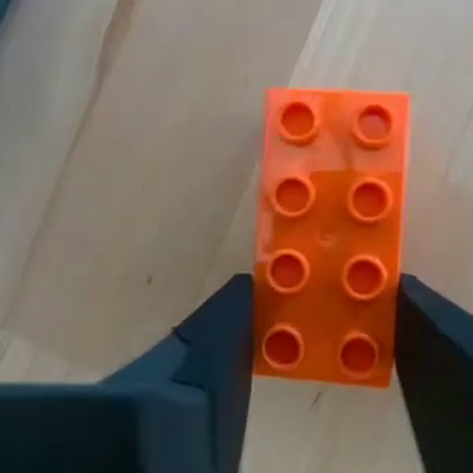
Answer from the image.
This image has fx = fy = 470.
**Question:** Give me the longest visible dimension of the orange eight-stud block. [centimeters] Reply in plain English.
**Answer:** A ruler laid along the orange eight-stud block would read about 6.2 cm.

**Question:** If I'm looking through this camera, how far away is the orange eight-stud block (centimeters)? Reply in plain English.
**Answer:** From the lens, the orange eight-stud block is about 10.0 cm away.

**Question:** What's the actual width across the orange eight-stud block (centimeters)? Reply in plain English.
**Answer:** Edge to edge, the orange eight-stud block spans 3.1 cm.

